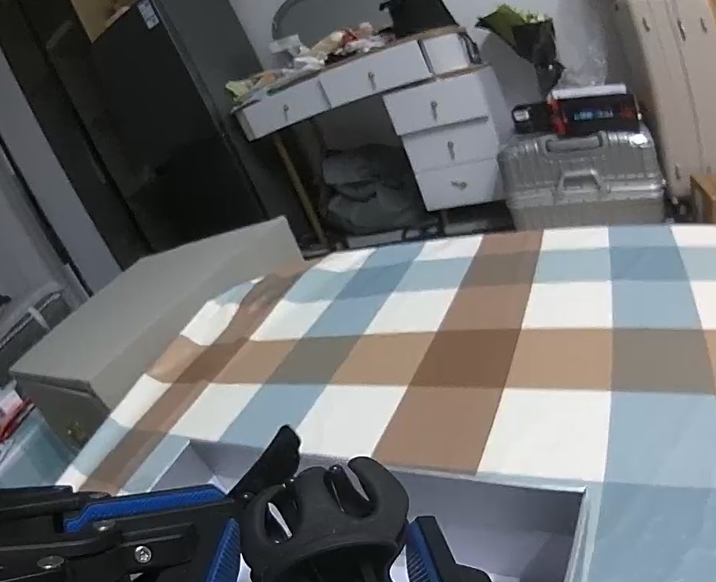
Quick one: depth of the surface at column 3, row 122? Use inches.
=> 93 inches
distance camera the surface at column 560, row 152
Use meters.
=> 1.20 meters
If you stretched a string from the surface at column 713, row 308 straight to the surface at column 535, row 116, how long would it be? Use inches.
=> 48 inches
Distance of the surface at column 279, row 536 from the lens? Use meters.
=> 0.11 meters
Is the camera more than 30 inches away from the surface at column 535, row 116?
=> Yes
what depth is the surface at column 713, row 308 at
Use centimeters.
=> 26 centimeters
